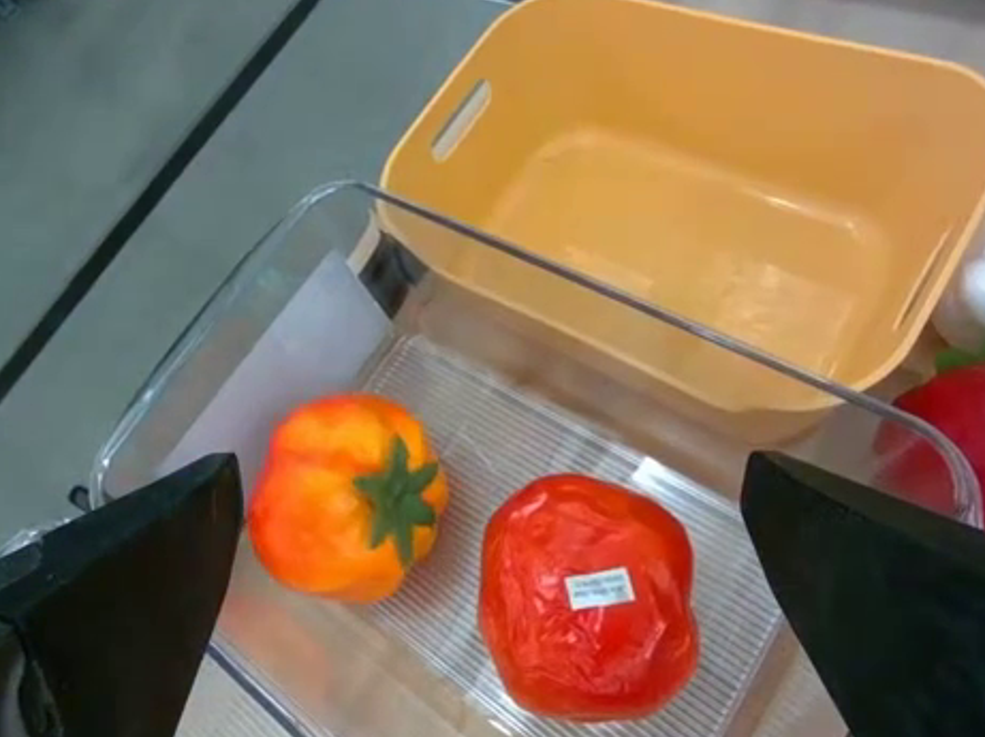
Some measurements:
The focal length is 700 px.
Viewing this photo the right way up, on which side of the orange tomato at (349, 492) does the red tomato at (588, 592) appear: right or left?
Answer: Right.
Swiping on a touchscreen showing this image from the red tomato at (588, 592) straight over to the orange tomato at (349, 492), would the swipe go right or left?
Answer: Left.
